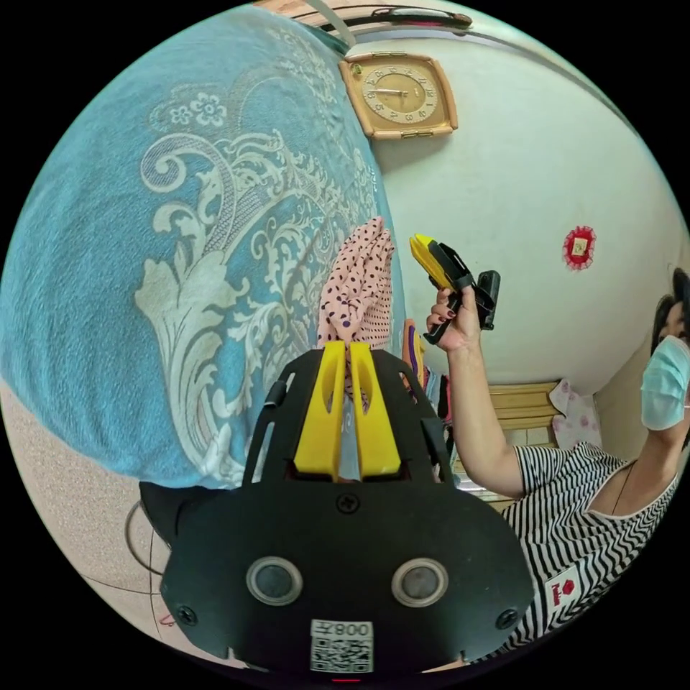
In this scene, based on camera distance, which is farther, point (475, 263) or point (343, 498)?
point (475, 263)

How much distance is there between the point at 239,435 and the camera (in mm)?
120

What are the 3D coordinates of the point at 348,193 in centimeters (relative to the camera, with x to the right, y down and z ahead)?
(0.3, -33.0, 35.0)

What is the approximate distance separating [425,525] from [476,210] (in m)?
1.133

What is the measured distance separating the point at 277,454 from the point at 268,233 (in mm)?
176

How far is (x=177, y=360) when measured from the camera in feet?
0.287

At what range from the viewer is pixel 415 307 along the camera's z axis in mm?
1292

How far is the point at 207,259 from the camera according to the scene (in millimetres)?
104

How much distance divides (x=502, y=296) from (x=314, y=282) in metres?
1.324

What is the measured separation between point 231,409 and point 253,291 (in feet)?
0.296

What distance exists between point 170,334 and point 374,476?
0.395ft

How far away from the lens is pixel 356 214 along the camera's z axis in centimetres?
39.5

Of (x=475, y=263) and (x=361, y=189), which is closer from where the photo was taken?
(x=361, y=189)

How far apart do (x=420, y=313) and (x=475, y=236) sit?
2.057 ft

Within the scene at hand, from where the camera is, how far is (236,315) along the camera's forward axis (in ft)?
0.433

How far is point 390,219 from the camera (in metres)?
0.787

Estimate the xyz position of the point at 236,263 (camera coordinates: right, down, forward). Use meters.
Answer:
(-0.081, -0.064, 0.127)

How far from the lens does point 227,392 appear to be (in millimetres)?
118

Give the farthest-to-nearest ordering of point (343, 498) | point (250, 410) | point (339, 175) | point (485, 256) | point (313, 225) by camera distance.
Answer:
point (485, 256)
point (339, 175)
point (313, 225)
point (250, 410)
point (343, 498)

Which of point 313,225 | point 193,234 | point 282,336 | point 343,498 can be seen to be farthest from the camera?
point 313,225

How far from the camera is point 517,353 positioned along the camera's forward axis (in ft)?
4.537

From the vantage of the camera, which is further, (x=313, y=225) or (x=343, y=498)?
(x=313, y=225)

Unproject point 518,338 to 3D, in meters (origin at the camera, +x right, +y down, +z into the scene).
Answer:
(1.355, -0.099, 1.246)
